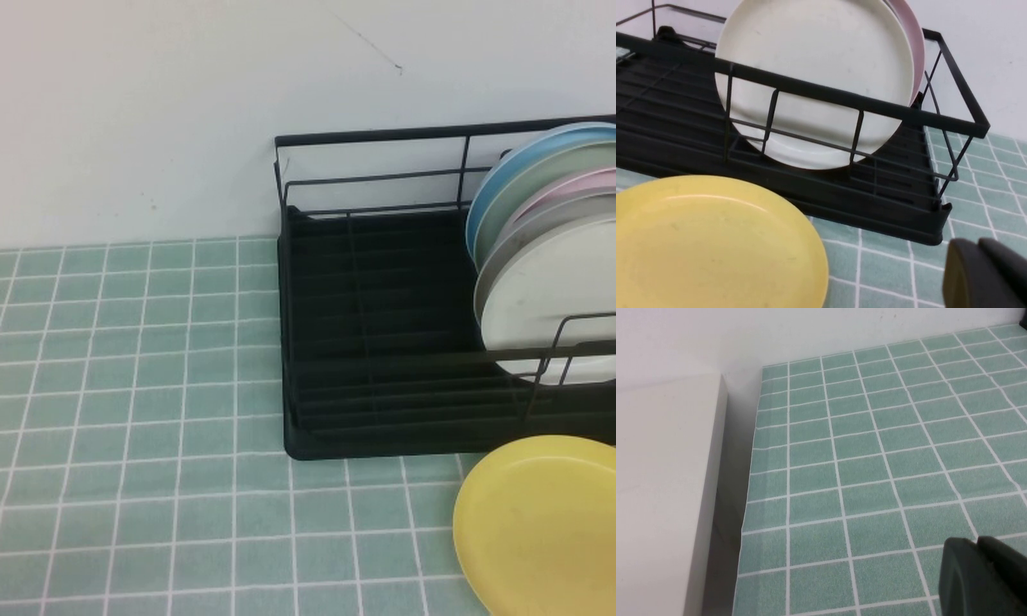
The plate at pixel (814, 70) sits 395 mm from the camera.
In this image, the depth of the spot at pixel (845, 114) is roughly 408 mm.
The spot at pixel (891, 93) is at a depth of 391 mm.
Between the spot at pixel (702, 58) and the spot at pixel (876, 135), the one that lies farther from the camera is the spot at pixel (876, 135).
